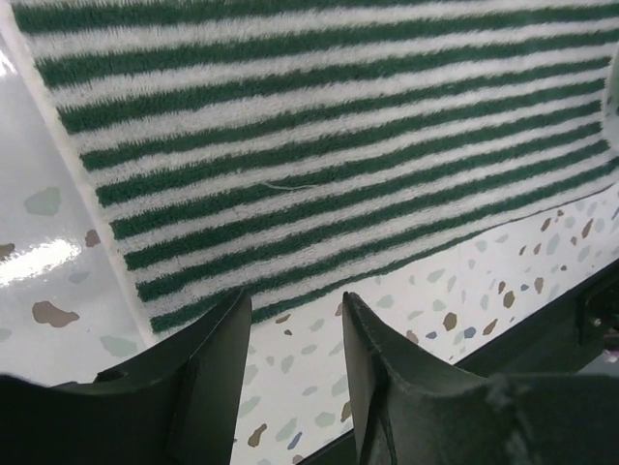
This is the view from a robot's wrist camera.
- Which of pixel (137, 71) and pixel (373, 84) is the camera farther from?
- Pixel (373, 84)
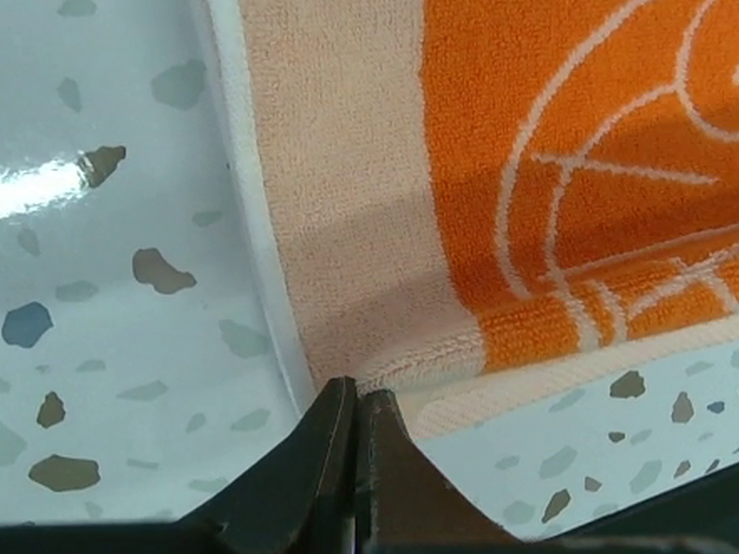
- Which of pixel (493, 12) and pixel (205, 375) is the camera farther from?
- Pixel (205, 375)
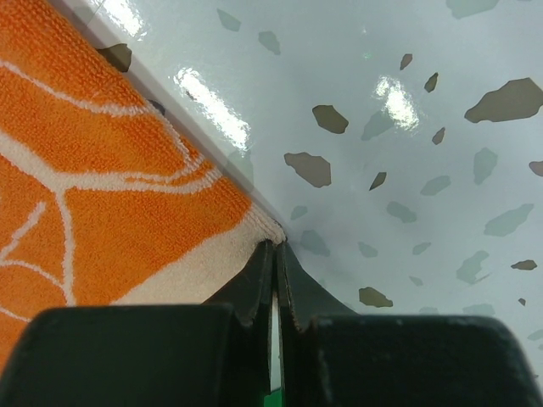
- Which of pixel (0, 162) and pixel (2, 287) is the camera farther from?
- Pixel (2, 287)
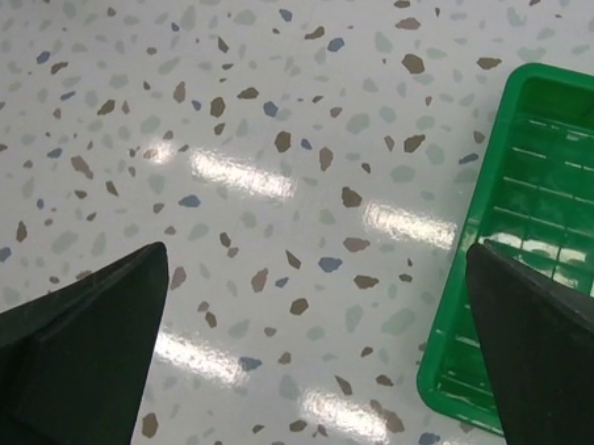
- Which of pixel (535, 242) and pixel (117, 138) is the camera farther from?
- Pixel (117, 138)
